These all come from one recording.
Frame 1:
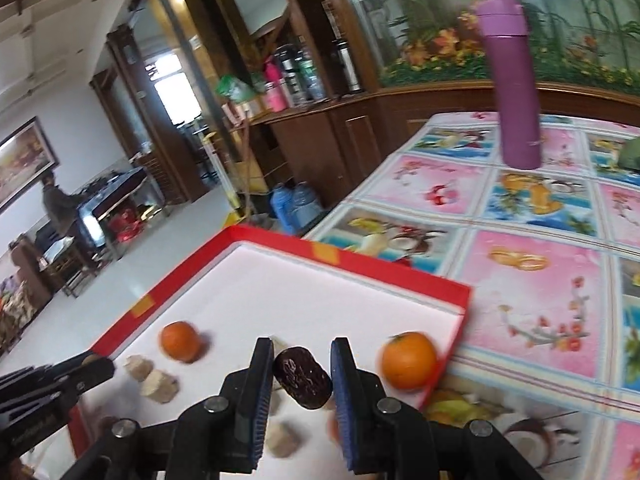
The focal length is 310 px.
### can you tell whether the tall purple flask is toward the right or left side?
right

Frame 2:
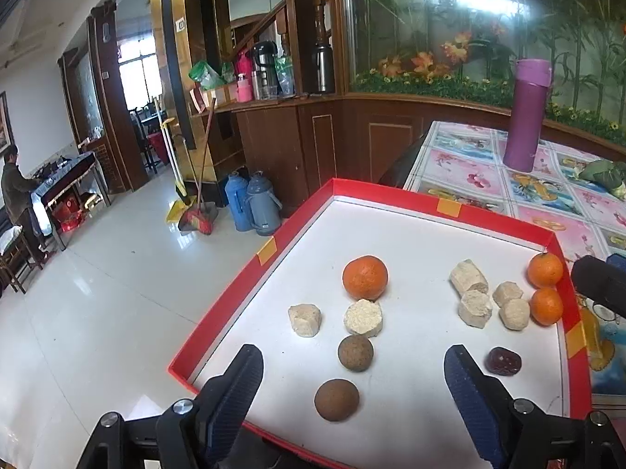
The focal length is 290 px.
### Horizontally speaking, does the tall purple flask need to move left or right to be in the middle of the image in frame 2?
left

